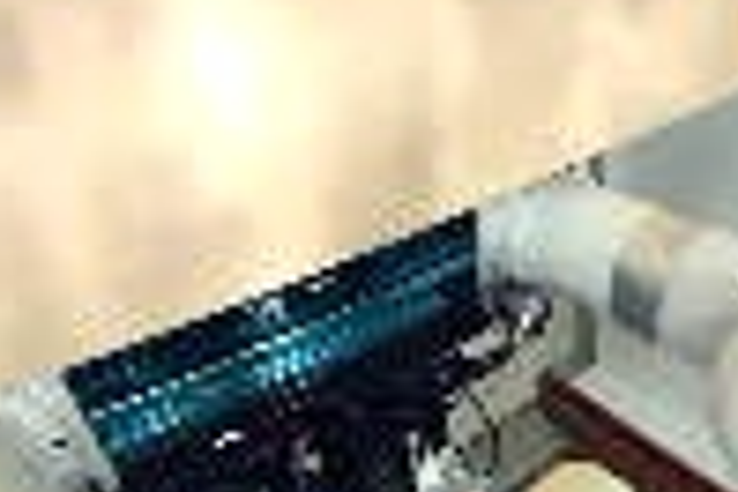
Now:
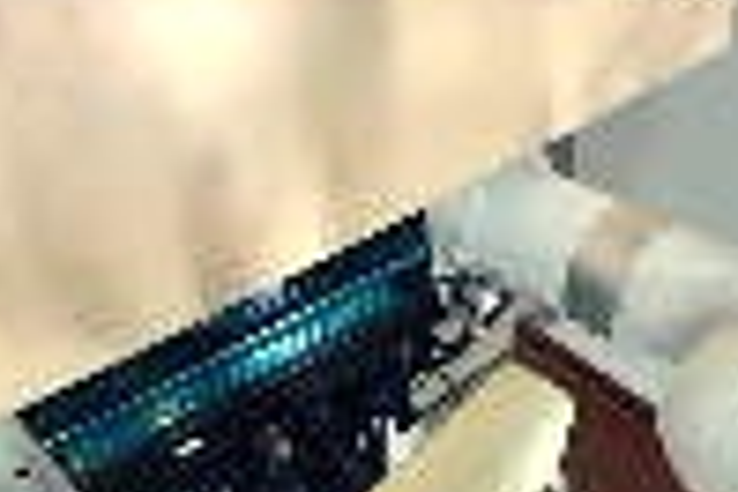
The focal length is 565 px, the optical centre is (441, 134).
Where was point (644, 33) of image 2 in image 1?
[682, 51]
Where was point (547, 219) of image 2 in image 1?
[592, 226]
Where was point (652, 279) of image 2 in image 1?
[695, 276]
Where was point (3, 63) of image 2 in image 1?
[97, 25]
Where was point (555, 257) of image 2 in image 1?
[599, 261]
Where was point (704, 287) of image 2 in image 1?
out of view
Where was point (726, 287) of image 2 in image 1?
out of view
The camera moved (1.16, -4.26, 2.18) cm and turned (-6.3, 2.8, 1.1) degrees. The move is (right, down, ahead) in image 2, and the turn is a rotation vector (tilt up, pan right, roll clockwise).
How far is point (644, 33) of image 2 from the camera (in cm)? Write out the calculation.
In image 1: (682, 51)
Lens distortion: too large to triangulate
Depth by eye ≈ 49.8 cm
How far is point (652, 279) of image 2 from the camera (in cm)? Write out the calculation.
In image 1: (695, 276)
Lens distortion: too large to triangulate
Depth by eye ≈ 34.8 cm
